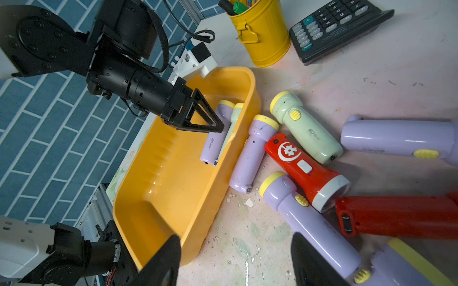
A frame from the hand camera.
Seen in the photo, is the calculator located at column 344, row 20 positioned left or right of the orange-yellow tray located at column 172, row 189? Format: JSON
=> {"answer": "right"}
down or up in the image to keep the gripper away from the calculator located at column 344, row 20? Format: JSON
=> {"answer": "down"}
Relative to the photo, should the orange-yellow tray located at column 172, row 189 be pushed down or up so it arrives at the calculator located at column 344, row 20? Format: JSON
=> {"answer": "up"}
